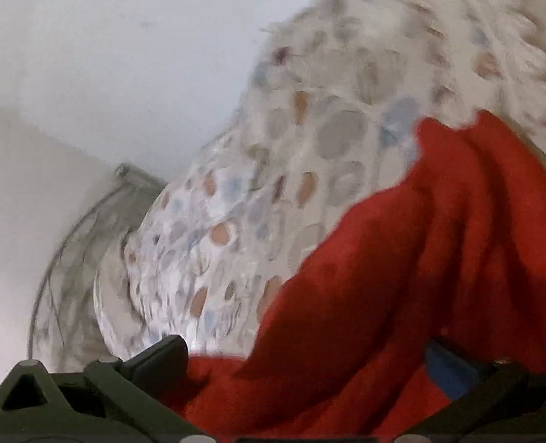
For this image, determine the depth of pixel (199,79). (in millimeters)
Around 1572mm.
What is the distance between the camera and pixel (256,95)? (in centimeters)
Around 67.8cm.
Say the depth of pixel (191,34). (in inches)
Around 55.2in.
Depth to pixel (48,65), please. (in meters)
Around 1.559m.
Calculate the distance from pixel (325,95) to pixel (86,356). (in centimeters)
Around 157.6cm.
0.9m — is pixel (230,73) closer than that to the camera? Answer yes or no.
No.
